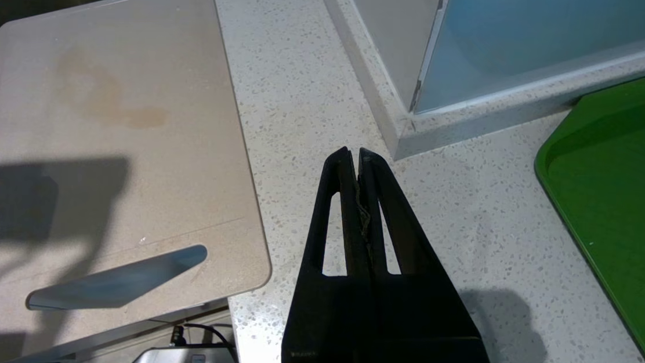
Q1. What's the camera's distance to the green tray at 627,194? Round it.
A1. 35 cm from the camera.

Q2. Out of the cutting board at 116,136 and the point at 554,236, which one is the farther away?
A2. Looks like the cutting board at 116,136.

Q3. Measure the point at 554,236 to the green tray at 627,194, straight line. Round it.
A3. It comes to 8 cm.

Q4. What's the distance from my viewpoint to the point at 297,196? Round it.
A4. Approximately 36 cm.

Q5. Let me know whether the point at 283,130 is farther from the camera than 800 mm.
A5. no

